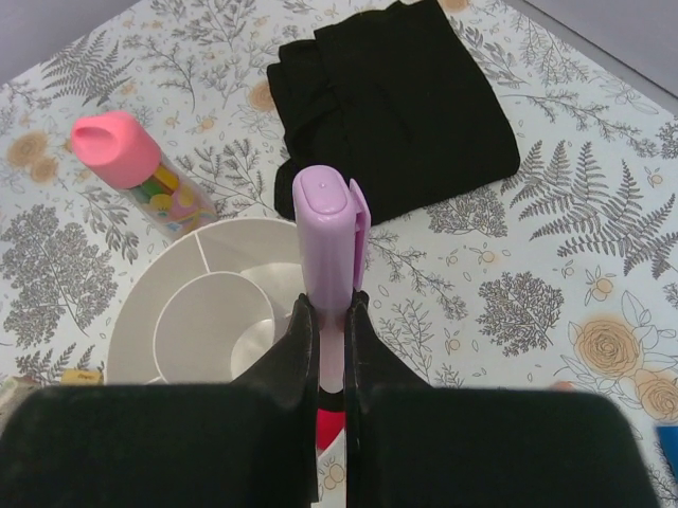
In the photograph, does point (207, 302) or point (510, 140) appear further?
point (510, 140)

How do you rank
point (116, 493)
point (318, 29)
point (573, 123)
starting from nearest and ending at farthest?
point (116, 493)
point (573, 123)
point (318, 29)

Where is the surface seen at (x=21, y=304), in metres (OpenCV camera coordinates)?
(-0.280, 0.040, 0.363)

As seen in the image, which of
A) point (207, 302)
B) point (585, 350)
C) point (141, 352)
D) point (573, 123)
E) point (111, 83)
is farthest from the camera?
point (111, 83)

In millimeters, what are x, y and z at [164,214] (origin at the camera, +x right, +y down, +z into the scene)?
(-127, -32, 302)

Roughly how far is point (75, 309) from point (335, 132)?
26.8 cm

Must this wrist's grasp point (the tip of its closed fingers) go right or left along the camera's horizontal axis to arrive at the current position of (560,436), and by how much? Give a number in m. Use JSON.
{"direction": "right", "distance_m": 0.018}

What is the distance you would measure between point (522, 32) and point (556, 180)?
6.45 inches

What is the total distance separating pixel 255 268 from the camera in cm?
28.6

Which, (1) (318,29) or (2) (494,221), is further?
(1) (318,29)

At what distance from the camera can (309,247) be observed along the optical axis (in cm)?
11.2

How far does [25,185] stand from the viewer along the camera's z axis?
0.416 m

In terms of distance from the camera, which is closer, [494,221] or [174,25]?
[494,221]

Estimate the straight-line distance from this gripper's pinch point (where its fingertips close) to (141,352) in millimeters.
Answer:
153

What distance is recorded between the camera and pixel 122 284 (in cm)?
35.4

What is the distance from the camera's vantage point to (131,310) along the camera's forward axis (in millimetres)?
240

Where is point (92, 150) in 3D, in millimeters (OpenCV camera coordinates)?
(-148, -65, 247)

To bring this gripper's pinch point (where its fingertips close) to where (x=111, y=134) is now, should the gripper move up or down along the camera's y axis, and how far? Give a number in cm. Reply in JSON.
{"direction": "up", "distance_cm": 9.2}

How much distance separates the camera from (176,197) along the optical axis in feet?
0.978

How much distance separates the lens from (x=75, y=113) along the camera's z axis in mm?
443

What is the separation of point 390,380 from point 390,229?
0.260 meters

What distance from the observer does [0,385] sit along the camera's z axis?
33.5 centimetres

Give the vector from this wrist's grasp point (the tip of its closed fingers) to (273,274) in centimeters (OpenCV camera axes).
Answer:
(-4.5, -0.8, 14.7)

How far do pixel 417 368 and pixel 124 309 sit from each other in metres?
0.192

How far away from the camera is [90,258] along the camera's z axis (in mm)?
369

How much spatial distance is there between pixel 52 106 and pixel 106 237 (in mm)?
199

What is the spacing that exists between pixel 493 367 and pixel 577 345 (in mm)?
59
